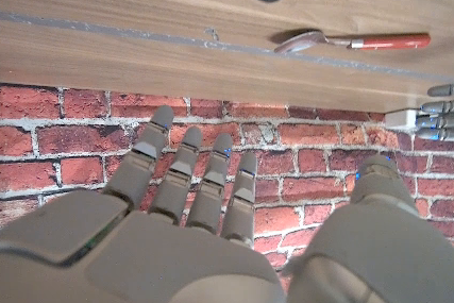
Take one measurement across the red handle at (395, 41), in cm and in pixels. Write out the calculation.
Actual size ≈ 9.5 cm
Opposite edges: (352, 43), (429, 40)
Size in pixels = √((429 - 352)² + (43 - 40)²) = 77 px
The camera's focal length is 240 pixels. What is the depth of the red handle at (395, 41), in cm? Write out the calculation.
Distance from the camera = focal length · actual size / size in pixels = 240 · 9.5 / 77 = 29.6 cm
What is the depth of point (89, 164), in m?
0.553
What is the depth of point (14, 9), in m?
0.243
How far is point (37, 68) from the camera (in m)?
0.391
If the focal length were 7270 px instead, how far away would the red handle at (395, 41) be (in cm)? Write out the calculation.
Distance from the camera = focal length · actual size / size in pixels = 7270 · 9.5 / 77 = 896.9 cm
